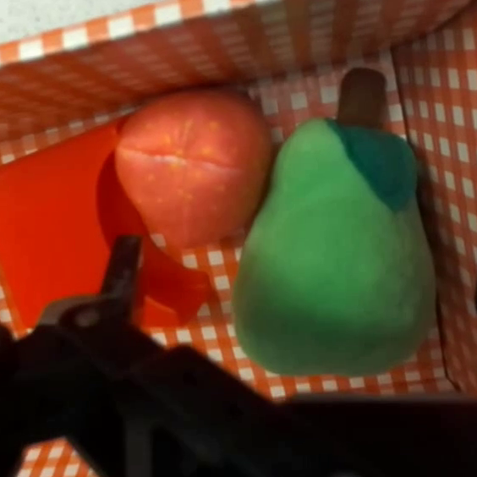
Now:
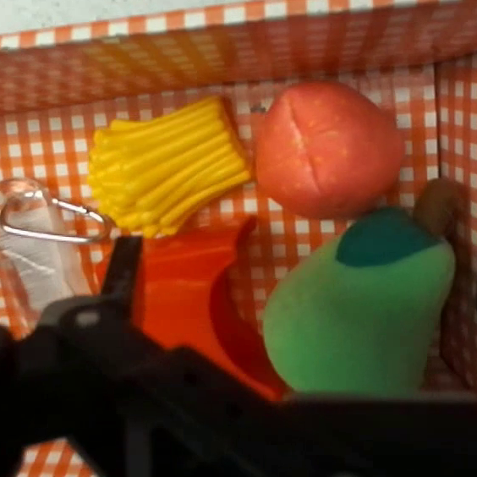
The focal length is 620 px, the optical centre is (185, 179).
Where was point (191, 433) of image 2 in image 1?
on the gripper
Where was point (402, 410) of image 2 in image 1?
on the gripper
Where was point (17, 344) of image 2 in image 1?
on the gripper
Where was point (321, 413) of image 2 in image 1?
on the gripper
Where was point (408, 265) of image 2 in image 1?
moved
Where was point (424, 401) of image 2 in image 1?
on the gripper
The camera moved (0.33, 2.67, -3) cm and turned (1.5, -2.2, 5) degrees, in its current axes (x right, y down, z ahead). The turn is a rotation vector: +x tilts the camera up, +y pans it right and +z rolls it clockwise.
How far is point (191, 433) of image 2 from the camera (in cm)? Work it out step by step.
Same point in image 1: it moves with the camera, so can't triangulate
Depth by eye ~ 8.2 cm
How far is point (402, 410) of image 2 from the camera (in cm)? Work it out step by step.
Same point in image 1: it moves with the camera, so can't triangulate
Depth by eye ~ 9.3 cm
